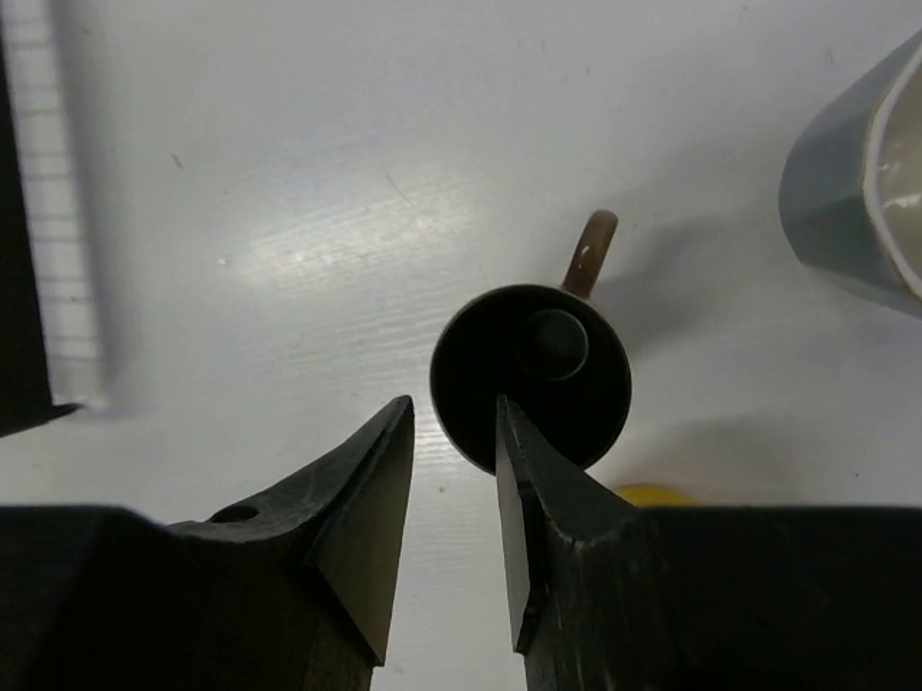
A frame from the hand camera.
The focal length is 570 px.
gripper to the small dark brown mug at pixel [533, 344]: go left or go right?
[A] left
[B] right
B
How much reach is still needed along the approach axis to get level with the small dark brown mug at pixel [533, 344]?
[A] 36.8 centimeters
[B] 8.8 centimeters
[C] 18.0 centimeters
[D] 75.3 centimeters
B
